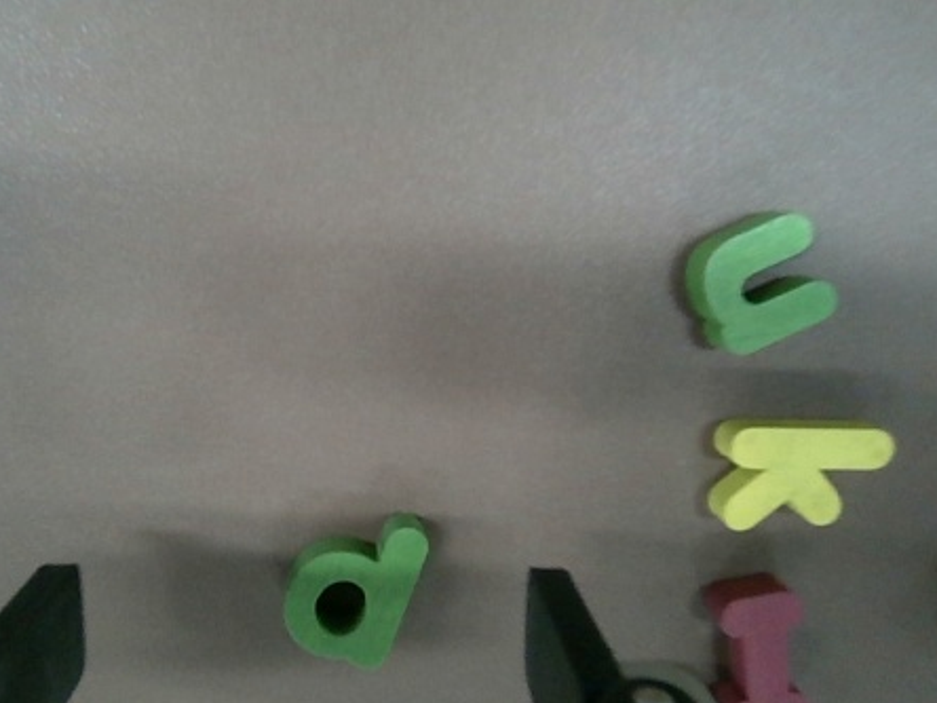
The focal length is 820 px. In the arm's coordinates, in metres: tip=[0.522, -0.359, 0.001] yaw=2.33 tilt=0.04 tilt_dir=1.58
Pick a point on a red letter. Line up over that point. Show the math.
Red letter: at (752, 649)
Going straight down, the gripper lands at: (304, 612)
Offset right in the image ≈ 0.094 m
Offset up in the image ≈ -0.011 m
Image right, in the arm's axes = (cos(yaw), sin(yaw)) = (cos(2.33), sin(2.33)) = (-0.688, 0.725)
Image up, in the arm's axes = (-sin(yaw), cos(yaw)) = (-0.725, -0.688)
Move = offset right × image right + offset up × image up = 0.094 × (-0.688, 0.725) + (-0.011) × (-0.725, -0.688) = (-0.057, 0.076) m
New position = tip + move = (0.522, -0.359) + (-0.057, 0.076) = (0.465, -0.283) m
Distance to move = √((-0.057)² + 0.076²) = 0.095 m
Lined up already (within 0.02 m)? 0.095 ≥ 0.02, so no
